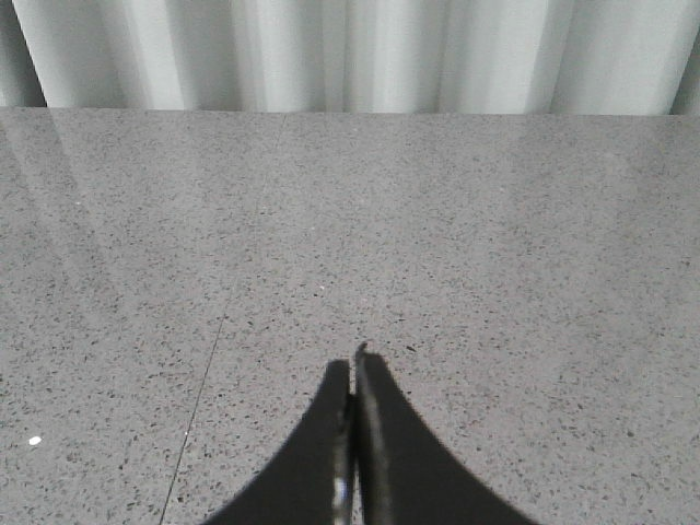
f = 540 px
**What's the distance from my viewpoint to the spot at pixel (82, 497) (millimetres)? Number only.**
262

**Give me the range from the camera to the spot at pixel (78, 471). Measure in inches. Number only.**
10.7

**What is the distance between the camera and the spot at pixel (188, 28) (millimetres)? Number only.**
574

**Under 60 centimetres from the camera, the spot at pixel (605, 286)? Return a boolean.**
true

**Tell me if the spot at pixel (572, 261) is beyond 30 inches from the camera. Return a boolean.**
false

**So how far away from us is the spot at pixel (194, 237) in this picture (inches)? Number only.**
16.8

